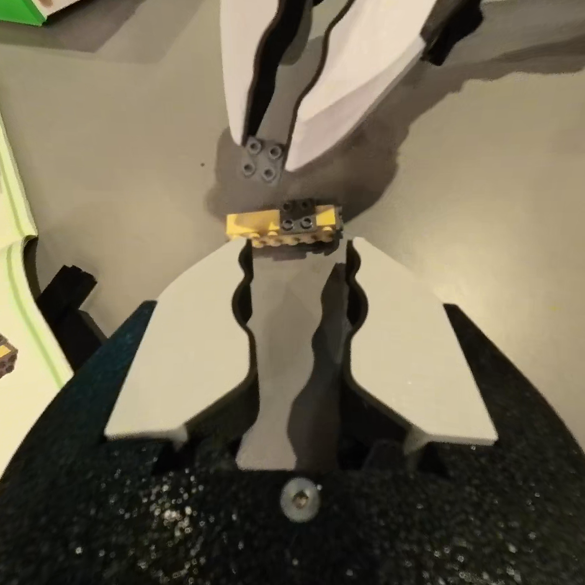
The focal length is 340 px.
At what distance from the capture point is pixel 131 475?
0.06m

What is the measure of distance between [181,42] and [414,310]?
244 mm

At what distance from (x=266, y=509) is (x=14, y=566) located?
3.5 centimetres

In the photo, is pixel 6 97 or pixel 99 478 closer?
pixel 99 478

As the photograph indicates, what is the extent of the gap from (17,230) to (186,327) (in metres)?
0.16

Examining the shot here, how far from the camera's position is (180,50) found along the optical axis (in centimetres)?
21.6

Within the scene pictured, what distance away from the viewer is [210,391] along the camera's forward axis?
0.07m

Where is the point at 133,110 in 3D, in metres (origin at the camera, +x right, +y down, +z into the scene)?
(-0.100, -0.115, 0.204)

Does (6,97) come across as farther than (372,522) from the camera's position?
Yes

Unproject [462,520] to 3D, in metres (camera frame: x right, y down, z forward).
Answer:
(0.024, 0.032, 0.050)

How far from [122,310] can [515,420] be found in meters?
0.16

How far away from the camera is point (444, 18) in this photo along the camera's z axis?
86 millimetres

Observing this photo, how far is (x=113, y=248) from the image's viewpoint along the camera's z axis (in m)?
0.17

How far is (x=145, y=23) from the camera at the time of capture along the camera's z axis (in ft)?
0.75

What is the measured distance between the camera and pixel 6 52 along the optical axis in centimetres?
23.5

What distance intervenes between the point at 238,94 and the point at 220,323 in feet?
0.27

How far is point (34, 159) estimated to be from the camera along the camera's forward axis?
0.657 feet

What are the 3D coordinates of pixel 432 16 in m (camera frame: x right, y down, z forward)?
(0.039, -0.077, 0.086)

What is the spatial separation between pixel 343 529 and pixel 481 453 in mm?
29

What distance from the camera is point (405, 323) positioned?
3.45 inches
